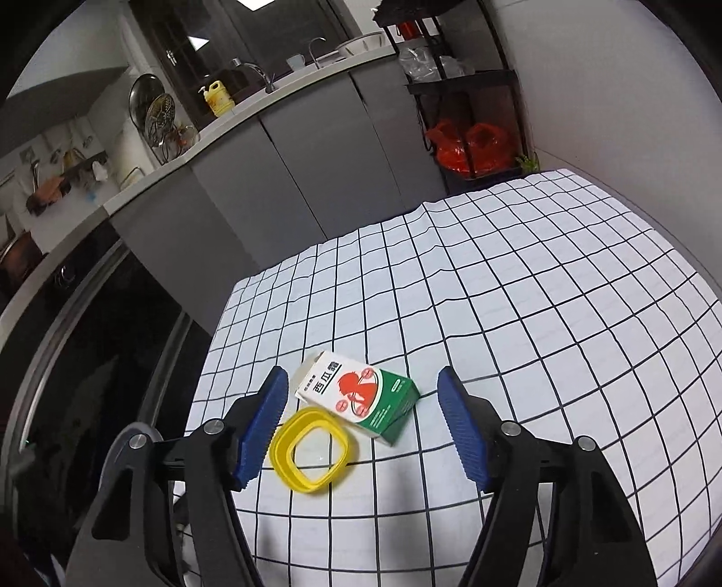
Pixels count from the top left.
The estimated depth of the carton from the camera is 8 in.
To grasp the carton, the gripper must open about 2 in.
